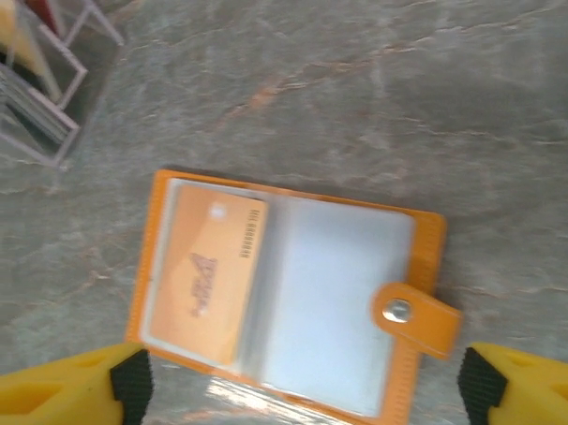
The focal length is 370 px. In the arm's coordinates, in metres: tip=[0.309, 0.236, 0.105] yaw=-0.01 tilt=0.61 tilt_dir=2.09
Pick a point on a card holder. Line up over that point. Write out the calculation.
Card holder: at (336, 317)
Going straight down, the gripper lands at: (361, 308)
Error right in the image ≈ -0.012 m
Error up in the image ≈ -0.005 m
Image right, in the arm's axes = (cos(yaw), sin(yaw)) = (cos(-0.01), sin(-0.01)) = (1.000, -0.010)
Image up, in the arm's axes = (-sin(yaw), cos(yaw)) = (0.010, 1.000)
Move = error right × image right + error up × image up = -0.012 × (1.000, -0.010) + (-0.005) × (0.010, 1.000) = (-0.012, -0.005) m
Goal = tip + move = (0.309, 0.236) + (-0.012, -0.005) = (0.297, 0.231) m
Length of the move = √((-0.012)² + (-0.005)²) = 0.013 m
Lined up to begin with (within 0.02 m)? 0.013 < 0.02, so yes
